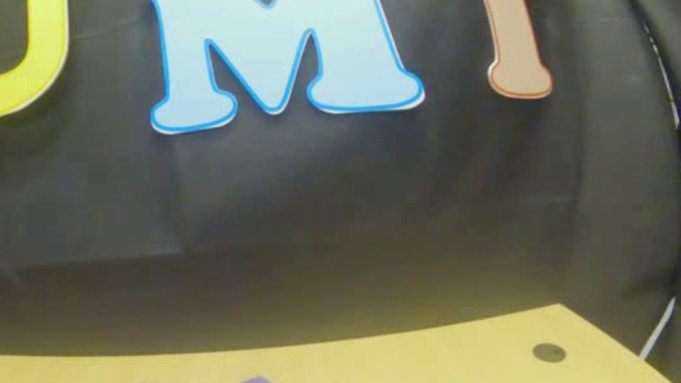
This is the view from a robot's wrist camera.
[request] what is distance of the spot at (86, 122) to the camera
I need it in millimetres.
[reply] about 489 mm
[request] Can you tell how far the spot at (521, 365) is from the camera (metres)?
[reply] about 0.491 m
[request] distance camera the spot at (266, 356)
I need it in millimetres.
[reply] about 530 mm
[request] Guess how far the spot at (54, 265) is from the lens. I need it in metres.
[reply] about 0.485 m
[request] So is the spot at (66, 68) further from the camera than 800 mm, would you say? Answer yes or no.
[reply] no
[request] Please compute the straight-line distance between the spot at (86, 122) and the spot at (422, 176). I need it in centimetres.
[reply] about 47.3 cm
